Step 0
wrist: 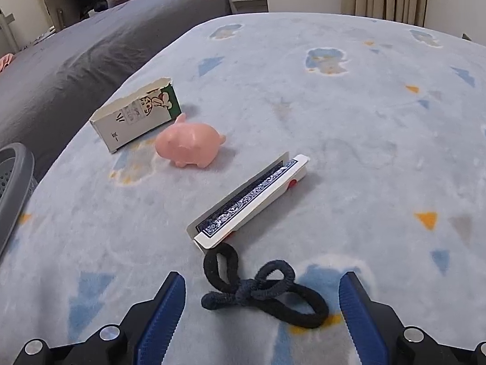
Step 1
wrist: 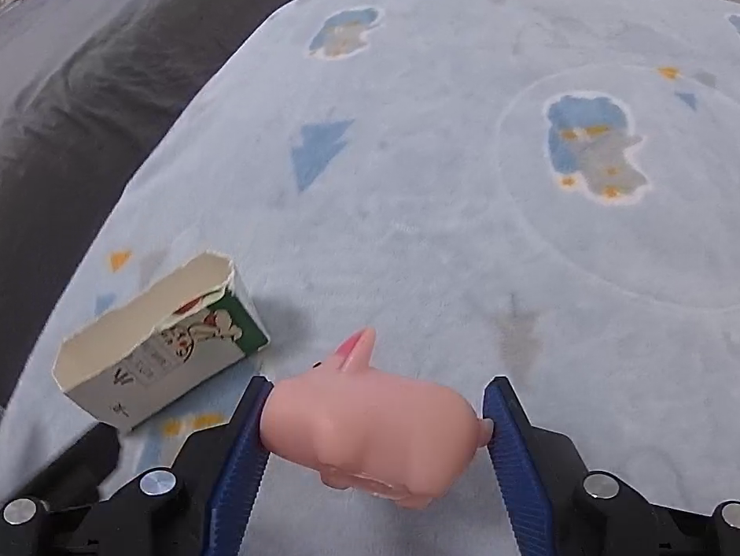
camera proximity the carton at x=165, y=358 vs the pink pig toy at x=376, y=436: the pink pig toy
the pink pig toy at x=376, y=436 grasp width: 4.3 centimetres
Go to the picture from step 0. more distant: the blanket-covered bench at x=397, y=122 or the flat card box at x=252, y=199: the blanket-covered bench
